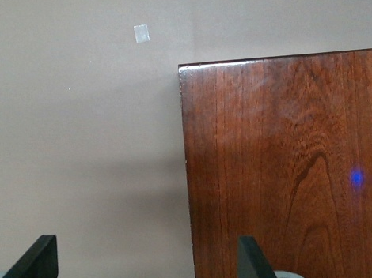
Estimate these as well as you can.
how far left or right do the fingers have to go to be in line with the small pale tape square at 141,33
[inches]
Best guess: 1.4 inches to the left.
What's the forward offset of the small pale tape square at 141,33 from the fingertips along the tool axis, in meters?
Roughly 0.398 meters.
